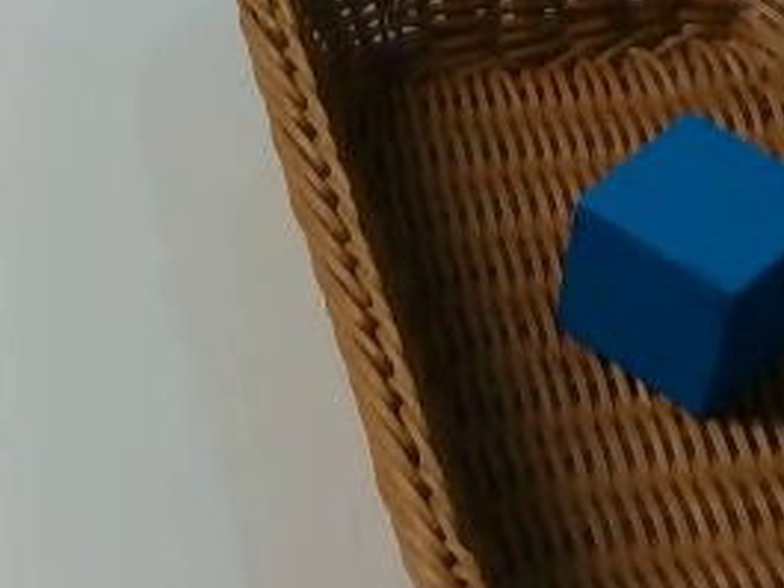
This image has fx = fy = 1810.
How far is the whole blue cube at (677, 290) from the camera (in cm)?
47.7
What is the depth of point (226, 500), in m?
0.494
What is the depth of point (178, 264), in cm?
55.1
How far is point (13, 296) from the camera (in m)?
0.543
